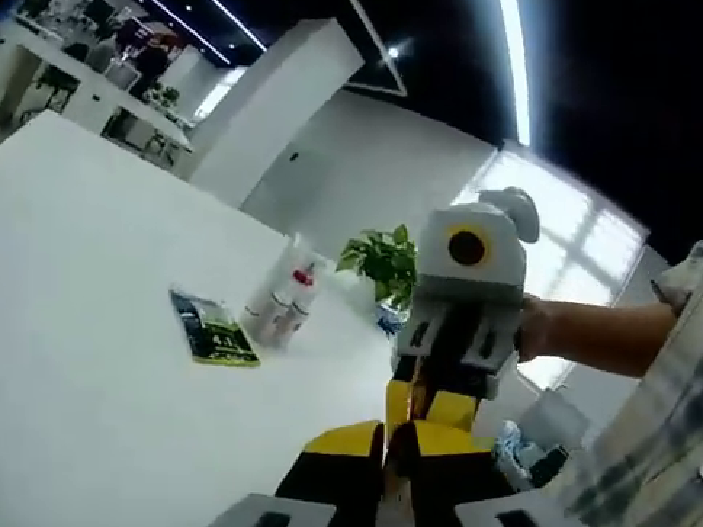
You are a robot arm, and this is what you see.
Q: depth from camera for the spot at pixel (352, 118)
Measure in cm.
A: Its depth is about 356.4 centimeters.
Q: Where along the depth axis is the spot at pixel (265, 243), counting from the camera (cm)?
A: Depth: 113.1 centimeters.
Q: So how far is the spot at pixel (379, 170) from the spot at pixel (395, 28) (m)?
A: Straight line: 1.617 meters.
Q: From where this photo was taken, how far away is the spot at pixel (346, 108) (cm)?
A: I'd estimate 365.6 centimeters.
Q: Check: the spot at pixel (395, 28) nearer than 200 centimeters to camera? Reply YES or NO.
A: NO
